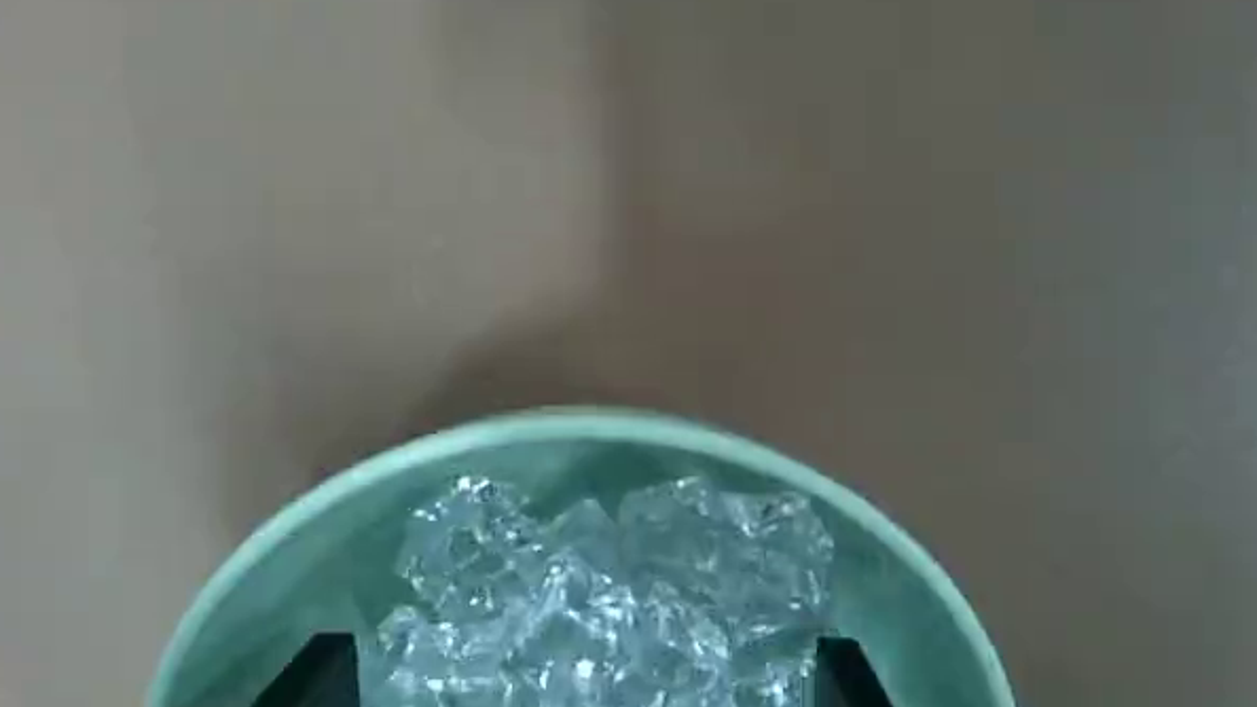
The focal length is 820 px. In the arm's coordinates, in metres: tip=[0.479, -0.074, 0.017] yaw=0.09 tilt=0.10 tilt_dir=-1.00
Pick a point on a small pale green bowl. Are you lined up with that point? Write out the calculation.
Small pale green bowl: pixel (326, 549)
Spot straight below the gripper: (590, 652)
Error right in the image ≈ -0.043 m
Error up in the image ≈ 0.028 m
Image right, in the arm's axes = (cos(yaw), sin(yaw)) = (cos(0.09), sin(0.09)) = (0.996, 0.090)
Image up, in the arm's axes = (-sin(yaw), cos(yaw)) = (-0.090, 0.996)
Move = error right · image right + error up · image up = -0.043 · (0.996, 0.090) + 0.028 · (-0.090, 0.996) = (-0.045, 0.024) m
Goal = tip + move = (0.479, -0.074) + (-0.045, 0.024) = (0.434, -0.050) m
Distance to move = √((-0.045)² + 0.024²) = 0.051 m
Lined up (within 0.02 m)? 0.051 ≥ 0.02, so no
